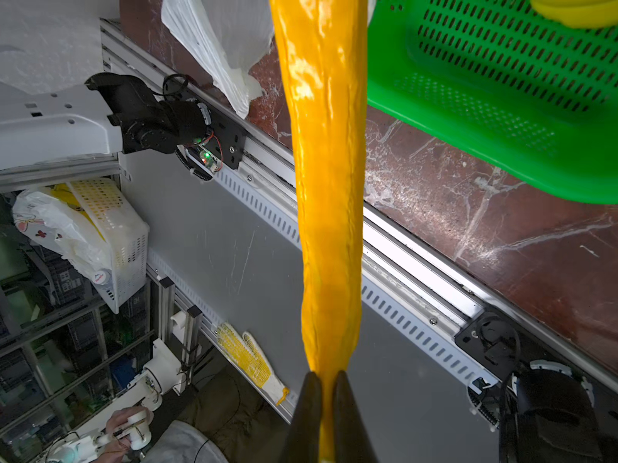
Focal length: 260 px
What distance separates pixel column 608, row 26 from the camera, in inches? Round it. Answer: 7 inches.
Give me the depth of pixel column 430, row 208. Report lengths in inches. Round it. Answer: 12 inches.
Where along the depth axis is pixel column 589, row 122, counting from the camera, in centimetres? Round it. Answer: 20 centimetres.
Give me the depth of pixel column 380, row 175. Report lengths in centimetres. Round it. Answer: 33 centimetres.
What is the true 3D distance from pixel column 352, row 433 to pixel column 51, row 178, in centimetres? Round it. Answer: 81 centimetres.
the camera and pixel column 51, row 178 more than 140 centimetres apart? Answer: Nope.
